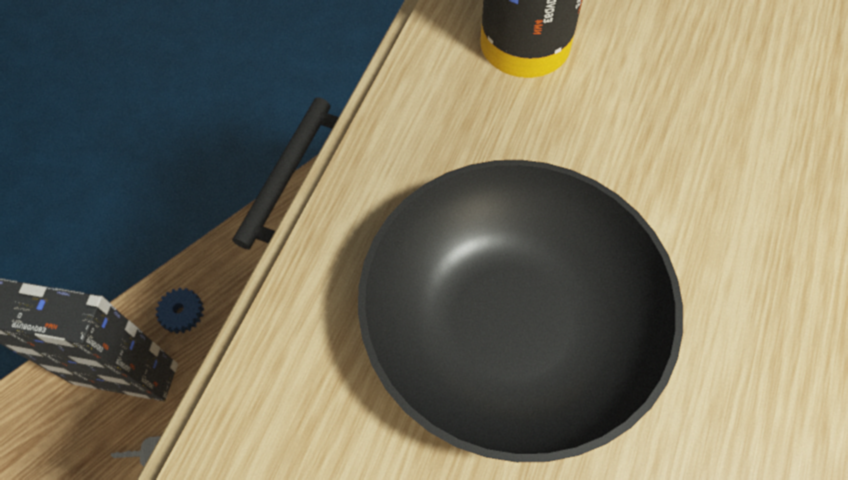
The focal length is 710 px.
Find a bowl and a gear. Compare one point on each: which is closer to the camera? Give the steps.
Bowl: pixel (520, 311), depth ≈ 30.9 cm
Gear: pixel (175, 304), depth ≈ 69.9 cm
Comparison: 30.9 < 69.9
Closer: bowl
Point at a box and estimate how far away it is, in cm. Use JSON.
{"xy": [82, 340], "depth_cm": 51.2}
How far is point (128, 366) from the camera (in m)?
0.58
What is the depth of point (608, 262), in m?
0.31
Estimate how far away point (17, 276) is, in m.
1.48
